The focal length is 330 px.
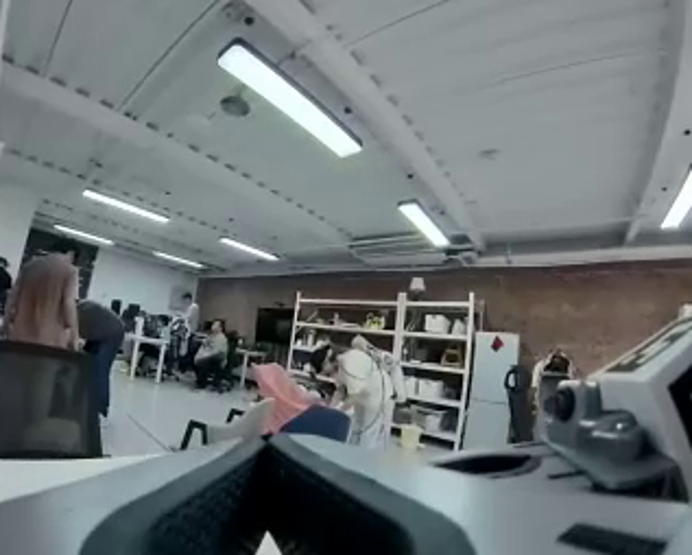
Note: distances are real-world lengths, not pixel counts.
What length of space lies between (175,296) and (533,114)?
17.780 ft

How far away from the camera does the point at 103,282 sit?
423.3cm

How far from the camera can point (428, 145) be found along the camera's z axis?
283.3 cm

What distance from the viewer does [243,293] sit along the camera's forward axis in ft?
18.359

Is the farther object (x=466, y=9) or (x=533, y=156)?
(x=533, y=156)

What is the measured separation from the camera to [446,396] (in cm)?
435.9

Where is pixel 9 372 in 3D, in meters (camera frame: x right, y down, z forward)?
(-0.951, 0.292, 0.616)

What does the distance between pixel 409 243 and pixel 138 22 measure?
161.07 inches

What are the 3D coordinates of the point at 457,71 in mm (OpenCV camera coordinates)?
(790, -1336, 2006)

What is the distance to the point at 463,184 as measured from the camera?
343.1cm

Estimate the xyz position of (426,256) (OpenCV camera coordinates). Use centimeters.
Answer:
(120.8, -30.6, 502.1)

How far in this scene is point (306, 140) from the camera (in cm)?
285.7

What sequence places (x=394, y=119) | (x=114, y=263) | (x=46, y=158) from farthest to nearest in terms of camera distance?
(x=114, y=263) > (x=46, y=158) > (x=394, y=119)

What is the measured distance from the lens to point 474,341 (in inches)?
166.23

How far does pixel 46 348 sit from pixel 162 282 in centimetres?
483.3

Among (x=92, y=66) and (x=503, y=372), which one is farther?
(x=503, y=372)

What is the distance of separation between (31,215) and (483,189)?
6.222m

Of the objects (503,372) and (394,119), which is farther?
(503,372)

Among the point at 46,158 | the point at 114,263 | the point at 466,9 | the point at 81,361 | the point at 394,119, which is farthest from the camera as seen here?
the point at 114,263

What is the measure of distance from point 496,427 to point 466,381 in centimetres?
66.8

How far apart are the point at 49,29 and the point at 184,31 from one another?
1047mm

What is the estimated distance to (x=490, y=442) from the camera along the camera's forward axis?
3821mm

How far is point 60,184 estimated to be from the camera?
11.469 feet
